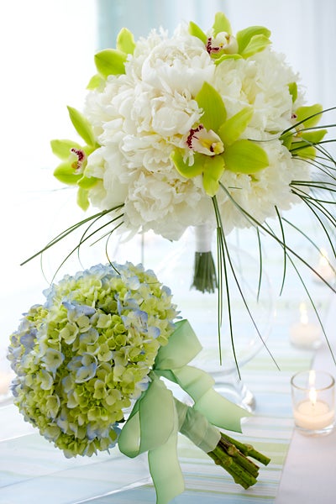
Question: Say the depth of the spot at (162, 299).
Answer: 119.1 cm

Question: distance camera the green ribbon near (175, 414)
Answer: 121.6 cm

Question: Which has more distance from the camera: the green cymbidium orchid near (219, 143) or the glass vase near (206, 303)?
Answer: the glass vase

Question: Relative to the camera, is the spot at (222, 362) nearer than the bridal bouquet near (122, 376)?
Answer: no

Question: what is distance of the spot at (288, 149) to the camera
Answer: 120.6 cm

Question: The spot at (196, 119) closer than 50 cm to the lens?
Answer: no

